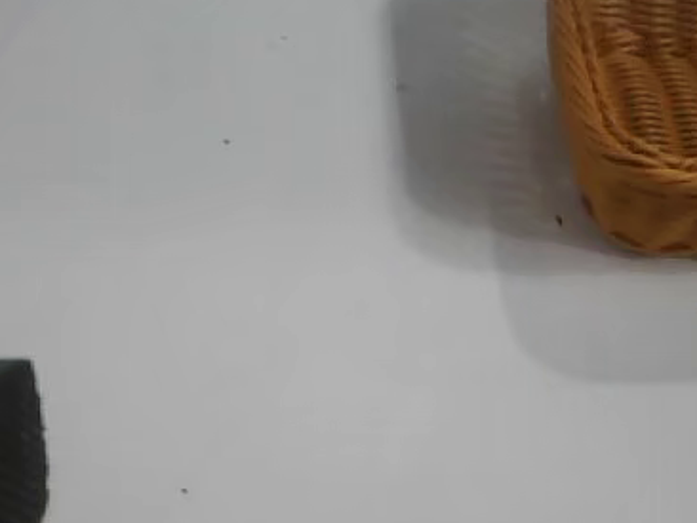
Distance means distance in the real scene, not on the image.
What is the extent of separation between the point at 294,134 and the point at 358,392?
5.70 inches

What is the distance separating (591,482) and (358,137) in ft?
0.648

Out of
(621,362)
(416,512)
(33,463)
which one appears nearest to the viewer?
(33,463)

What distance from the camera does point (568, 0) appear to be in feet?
1.383

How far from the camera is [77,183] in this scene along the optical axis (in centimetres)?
45.6

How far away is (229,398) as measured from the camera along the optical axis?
0.393 m

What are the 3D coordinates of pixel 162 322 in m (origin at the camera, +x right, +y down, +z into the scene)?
(-0.076, 0.025, 0.413)

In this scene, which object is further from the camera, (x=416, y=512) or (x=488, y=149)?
(x=488, y=149)

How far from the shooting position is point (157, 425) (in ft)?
1.266

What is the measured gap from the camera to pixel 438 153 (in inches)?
18.69

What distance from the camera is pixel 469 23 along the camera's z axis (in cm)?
53.5

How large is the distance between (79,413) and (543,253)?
0.682 feet

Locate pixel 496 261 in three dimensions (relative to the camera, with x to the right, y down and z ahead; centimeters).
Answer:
(6.6, 0.0, 43.7)

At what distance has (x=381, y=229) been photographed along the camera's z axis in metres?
0.445

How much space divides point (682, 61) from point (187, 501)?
33.7cm

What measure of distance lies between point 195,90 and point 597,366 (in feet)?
0.784

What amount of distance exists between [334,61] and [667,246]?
0.199 m

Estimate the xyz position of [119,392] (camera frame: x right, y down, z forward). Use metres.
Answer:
(-0.089, 0.051, 0.394)

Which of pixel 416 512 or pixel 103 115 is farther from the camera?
pixel 103 115

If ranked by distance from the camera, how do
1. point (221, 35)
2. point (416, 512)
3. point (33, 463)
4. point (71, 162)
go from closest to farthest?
point (33, 463) → point (416, 512) → point (71, 162) → point (221, 35)

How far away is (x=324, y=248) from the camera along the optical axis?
1.438 feet

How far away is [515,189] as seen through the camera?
463mm

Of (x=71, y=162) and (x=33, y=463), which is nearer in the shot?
(x=33, y=463)
